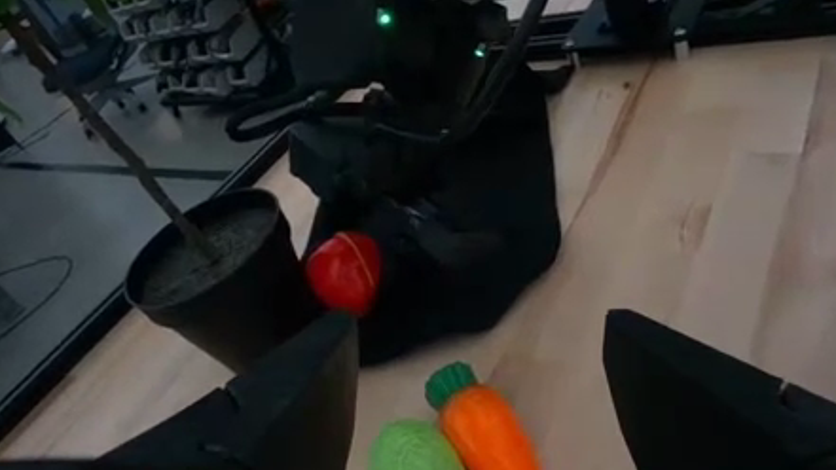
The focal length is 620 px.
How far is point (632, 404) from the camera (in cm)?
9.4
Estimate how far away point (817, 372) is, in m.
0.313
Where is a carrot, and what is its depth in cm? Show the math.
Pixel: (482, 442)
Edges: (461, 456), (516, 420)
Size in the image = sqrt((516 - 461)^2 + (456 - 420)^2) = 66 px
Actual size ≈ 3.4 cm
Depth = focal length * actual size / size in the image = 620 * 3.4 / 66 = 31.9 cm
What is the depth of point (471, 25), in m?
0.389
